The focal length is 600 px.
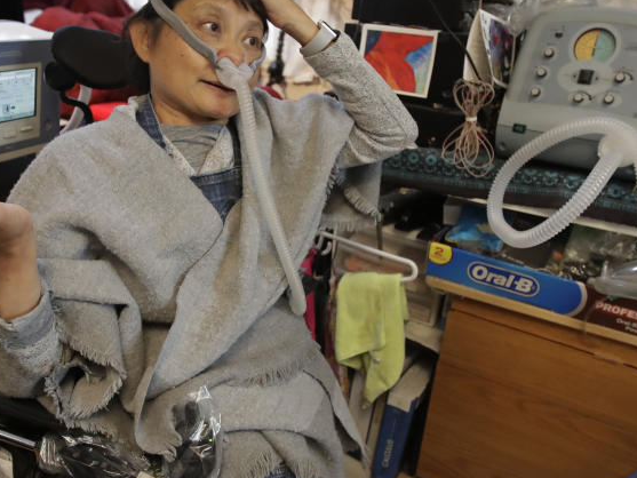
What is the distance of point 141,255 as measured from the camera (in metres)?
0.84

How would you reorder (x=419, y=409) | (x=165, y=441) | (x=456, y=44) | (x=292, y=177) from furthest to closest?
1. (x=419, y=409)
2. (x=456, y=44)
3. (x=292, y=177)
4. (x=165, y=441)

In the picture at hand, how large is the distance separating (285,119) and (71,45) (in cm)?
49

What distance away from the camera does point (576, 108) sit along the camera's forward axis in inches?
44.7

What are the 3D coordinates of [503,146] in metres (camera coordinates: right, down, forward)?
(0.36, -0.18, 1.22)

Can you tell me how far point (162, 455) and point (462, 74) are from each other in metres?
0.91

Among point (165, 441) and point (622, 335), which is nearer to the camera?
point (165, 441)

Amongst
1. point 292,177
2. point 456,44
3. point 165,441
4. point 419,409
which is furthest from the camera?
point 419,409

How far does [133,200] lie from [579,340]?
91 cm

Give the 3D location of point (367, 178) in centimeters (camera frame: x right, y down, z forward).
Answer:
(9, -11, 110)

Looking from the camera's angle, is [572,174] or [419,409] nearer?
[572,174]

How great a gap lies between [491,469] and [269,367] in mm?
750

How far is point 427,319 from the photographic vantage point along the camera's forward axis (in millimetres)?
1457

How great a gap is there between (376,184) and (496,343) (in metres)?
0.47

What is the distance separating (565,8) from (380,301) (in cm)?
65

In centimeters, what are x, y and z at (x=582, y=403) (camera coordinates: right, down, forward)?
(54, 34, 125)

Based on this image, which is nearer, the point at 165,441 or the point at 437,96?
the point at 165,441

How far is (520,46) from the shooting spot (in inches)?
49.5

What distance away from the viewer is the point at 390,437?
4.84 feet

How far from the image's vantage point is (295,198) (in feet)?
3.31

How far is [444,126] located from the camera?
4.18 ft

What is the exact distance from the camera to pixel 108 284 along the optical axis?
82 cm

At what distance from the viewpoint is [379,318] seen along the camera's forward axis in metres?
1.26
